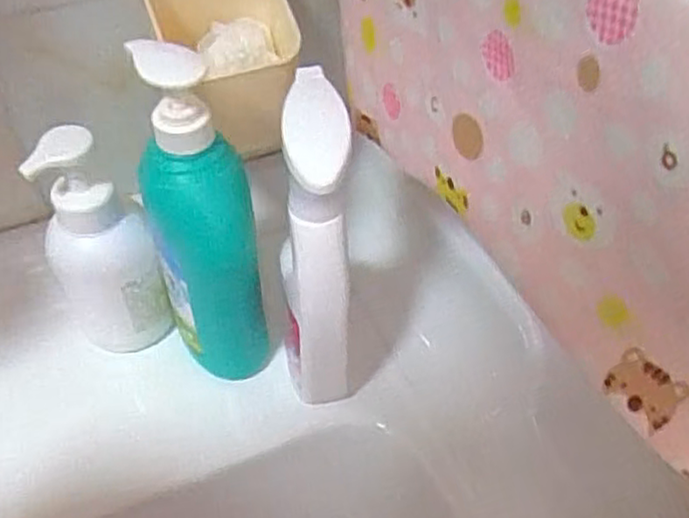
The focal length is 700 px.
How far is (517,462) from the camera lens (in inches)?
20.95

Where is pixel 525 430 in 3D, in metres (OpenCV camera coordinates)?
(0.137, 0.130, 0.531)

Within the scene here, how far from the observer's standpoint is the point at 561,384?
52.1 cm

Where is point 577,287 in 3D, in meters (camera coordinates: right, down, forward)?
(0.095, 0.012, 0.287)

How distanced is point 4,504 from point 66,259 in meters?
0.19

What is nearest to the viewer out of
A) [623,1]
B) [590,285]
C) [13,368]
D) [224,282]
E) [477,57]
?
[623,1]

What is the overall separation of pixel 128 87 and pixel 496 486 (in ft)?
1.39

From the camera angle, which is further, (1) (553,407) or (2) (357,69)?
(1) (553,407)

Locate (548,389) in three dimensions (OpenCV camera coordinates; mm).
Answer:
(153, 98, 524)

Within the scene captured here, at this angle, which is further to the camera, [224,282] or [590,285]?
[224,282]

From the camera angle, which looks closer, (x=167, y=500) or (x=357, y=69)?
(x=357, y=69)

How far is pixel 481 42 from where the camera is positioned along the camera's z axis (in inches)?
12.13

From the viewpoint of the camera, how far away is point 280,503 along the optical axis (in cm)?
53.9

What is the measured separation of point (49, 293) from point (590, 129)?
0.51 meters

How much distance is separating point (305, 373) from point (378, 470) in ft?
0.31

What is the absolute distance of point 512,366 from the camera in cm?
52.9

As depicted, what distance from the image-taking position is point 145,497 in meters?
0.53

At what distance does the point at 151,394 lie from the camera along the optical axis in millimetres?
581

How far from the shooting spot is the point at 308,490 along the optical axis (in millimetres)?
542

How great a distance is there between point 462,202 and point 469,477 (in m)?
0.27

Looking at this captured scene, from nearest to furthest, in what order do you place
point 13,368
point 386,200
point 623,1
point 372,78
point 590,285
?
point 623,1 → point 590,285 → point 372,78 → point 13,368 → point 386,200

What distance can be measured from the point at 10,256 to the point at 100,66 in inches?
7.67

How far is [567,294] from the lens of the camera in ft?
0.96
